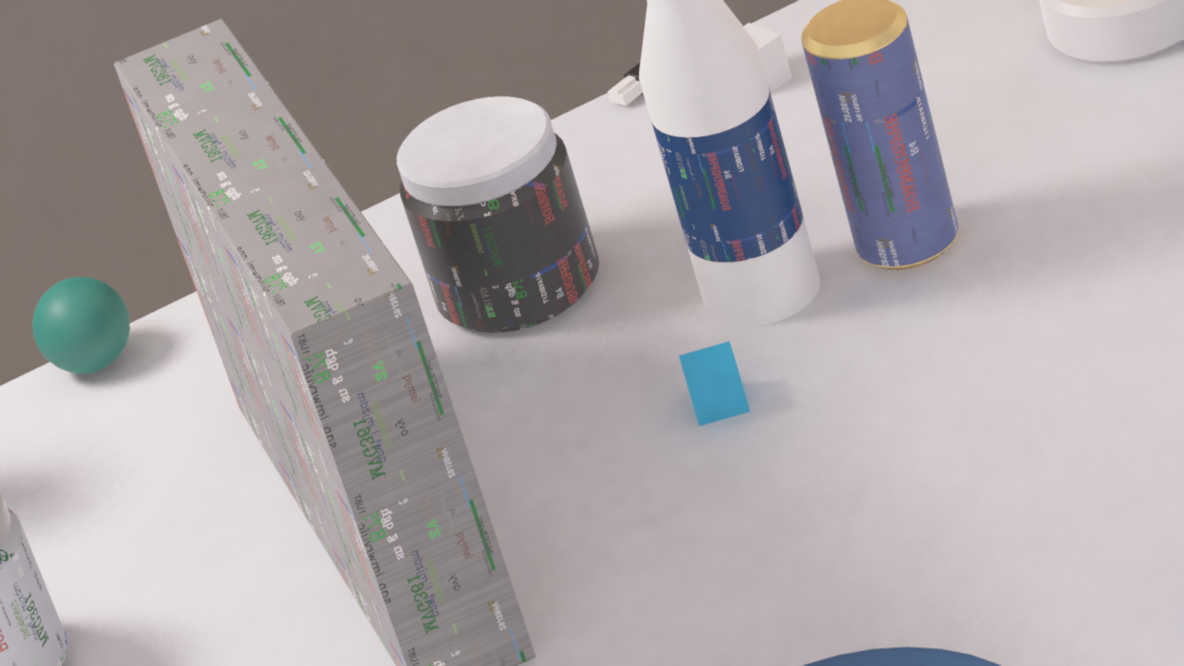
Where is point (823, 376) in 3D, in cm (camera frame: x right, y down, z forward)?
(11.3, 2.1, 213.5)

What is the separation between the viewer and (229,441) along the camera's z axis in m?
2.219

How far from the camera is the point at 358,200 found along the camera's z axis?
2784 millimetres

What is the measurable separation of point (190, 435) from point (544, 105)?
641 millimetres

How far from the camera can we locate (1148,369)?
207.2 cm

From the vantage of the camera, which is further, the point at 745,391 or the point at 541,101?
the point at 541,101

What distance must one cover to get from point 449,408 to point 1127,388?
13.53 inches

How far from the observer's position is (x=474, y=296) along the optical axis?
222.1cm

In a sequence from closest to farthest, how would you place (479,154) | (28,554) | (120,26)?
(28,554), (479,154), (120,26)

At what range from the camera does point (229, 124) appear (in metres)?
2.046

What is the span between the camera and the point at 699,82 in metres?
2.108

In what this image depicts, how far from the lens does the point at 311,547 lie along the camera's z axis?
6.971 ft

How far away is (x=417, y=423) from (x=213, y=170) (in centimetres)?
17.5

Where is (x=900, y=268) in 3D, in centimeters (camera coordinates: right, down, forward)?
(15.4, -3.2, 219.1)

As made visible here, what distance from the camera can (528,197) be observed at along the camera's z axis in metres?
2.195

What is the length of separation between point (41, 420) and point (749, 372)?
1.268 ft

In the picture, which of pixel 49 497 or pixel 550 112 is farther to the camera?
pixel 550 112
